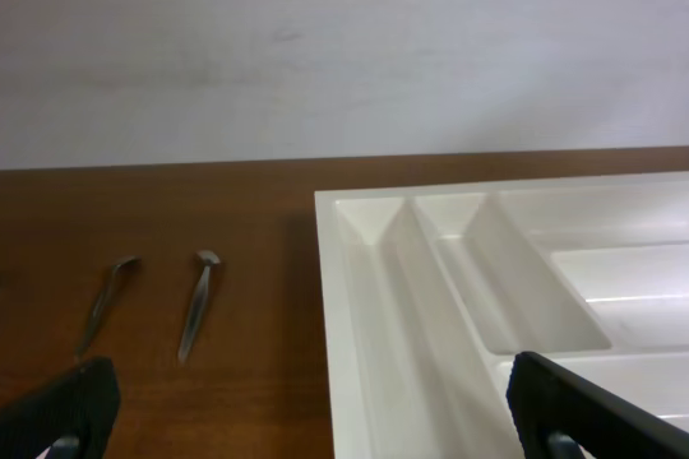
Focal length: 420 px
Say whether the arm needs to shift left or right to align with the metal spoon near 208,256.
In the photo, the metal spoon near 208,256 is found to the left of the gripper.
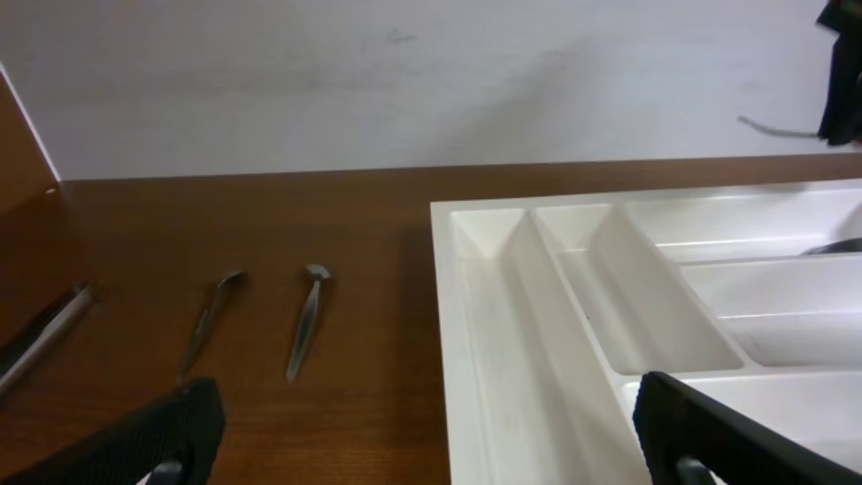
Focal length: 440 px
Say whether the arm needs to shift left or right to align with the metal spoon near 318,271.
In the photo, the metal spoon near 318,271 is found to the left of the gripper.
